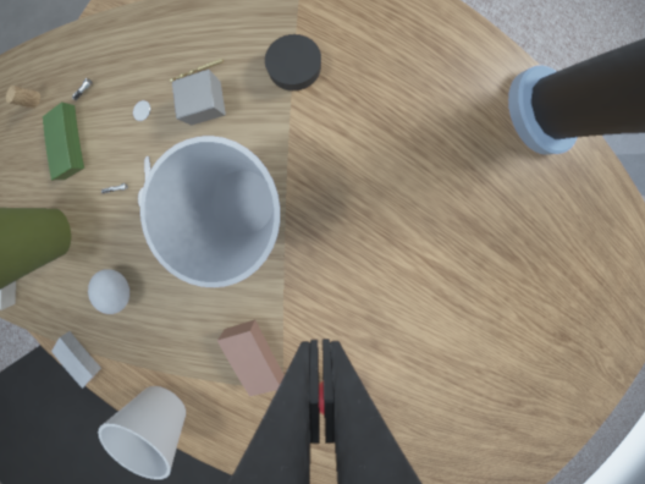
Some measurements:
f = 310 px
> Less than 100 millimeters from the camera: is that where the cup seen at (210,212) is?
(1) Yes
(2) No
2
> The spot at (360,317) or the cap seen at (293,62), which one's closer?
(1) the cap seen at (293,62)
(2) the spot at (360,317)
1
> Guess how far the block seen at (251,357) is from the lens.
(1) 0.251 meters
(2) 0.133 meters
1
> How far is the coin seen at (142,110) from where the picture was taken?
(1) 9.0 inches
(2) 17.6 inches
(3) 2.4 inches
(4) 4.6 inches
1
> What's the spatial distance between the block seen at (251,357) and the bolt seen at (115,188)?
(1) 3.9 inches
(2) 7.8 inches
2
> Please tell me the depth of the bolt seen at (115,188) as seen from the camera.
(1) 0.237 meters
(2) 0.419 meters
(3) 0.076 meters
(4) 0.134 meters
1
